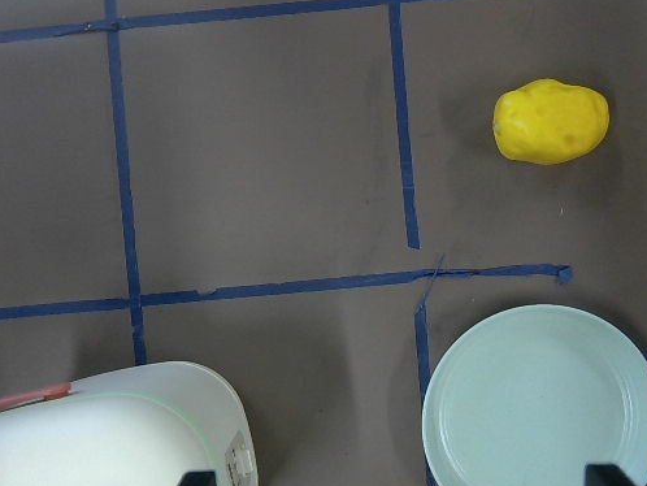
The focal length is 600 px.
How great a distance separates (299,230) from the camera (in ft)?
1.71

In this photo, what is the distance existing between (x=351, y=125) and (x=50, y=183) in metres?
0.27

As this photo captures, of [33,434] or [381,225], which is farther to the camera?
[381,225]

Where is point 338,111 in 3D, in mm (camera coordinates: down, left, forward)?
(-113, -13, 520)

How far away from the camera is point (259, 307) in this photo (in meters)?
0.52

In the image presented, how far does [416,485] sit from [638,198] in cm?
31.4

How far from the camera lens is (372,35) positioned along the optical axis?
1.698 feet

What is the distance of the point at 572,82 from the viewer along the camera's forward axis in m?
0.51

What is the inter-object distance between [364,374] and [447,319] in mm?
87

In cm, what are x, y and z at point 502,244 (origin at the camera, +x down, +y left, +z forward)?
(0.2, -15.4, 51.0)

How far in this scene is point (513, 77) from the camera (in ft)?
1.67

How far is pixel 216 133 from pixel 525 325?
1.019 feet

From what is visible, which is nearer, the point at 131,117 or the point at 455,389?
the point at 455,389

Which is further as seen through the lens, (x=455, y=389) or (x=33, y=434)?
(x=455, y=389)

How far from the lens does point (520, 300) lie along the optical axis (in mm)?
509

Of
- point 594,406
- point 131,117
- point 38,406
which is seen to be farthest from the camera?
point 131,117

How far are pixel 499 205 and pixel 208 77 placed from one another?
0.899 ft

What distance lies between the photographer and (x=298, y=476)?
0.52 m

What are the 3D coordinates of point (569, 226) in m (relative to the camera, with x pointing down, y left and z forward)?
(-0.014, -0.212, 0.506)

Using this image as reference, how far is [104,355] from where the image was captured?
1.750ft

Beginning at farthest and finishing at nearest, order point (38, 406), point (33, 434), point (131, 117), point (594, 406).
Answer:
point (131, 117) > point (594, 406) > point (38, 406) > point (33, 434)

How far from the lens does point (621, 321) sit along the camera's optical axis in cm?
50.3

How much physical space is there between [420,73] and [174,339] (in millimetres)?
313
